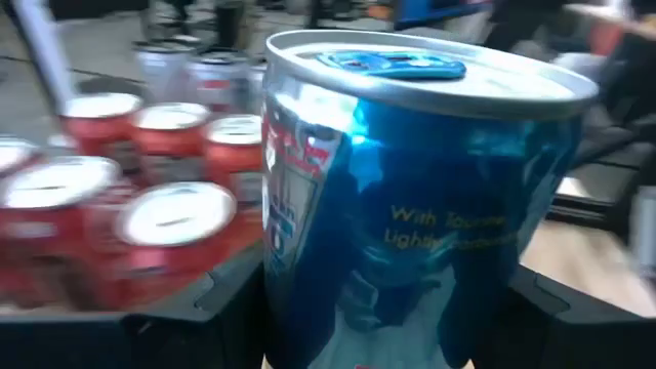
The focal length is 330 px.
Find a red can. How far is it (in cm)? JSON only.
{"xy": [59, 196], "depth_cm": 18.5}
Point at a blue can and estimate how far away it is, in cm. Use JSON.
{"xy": [422, 127], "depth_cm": 5.0}
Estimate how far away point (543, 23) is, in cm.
42.2
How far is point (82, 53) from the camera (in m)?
3.614
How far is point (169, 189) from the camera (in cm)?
19.8
